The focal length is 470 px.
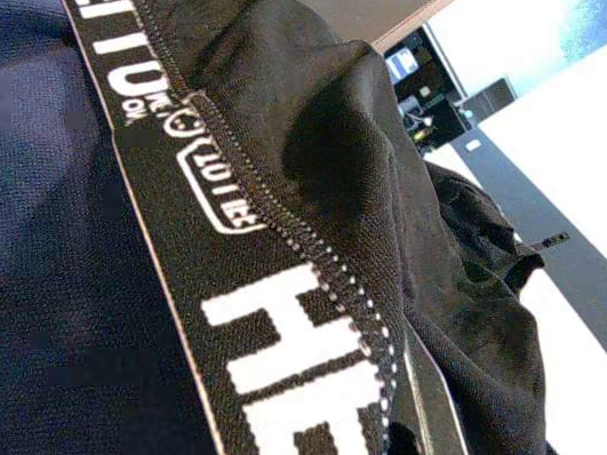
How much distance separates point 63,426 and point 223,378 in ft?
0.123

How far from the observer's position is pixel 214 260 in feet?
0.244

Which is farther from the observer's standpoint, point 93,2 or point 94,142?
point 93,2

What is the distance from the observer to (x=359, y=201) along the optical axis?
0.286 ft

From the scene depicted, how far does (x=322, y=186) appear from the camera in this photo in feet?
0.300

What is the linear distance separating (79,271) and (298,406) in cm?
5.6

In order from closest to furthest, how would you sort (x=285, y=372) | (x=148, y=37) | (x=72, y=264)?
(x=285, y=372) < (x=72, y=264) < (x=148, y=37)

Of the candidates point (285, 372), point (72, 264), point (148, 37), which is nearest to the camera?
point (285, 372)

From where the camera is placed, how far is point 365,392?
0.063 meters

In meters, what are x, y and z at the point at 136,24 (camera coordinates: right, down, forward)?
(-0.051, -0.062, 0.141)

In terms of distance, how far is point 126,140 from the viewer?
0.096m

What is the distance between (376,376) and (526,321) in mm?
98

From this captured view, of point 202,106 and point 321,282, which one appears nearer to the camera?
point 321,282

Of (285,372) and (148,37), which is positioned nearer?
(285,372)

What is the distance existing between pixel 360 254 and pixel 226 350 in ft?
0.090

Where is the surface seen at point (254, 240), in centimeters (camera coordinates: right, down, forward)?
(-0.8, 0.2, 7.7)

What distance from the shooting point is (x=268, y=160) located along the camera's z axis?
0.309 ft

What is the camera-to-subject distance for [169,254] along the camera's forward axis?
3.01 inches

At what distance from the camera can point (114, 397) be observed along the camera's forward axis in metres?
0.080

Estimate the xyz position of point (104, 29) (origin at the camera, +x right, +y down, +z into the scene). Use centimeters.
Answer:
(-6.0, -5.9, 13.8)

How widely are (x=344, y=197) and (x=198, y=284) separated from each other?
1.28 inches

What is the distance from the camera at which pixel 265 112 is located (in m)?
0.107
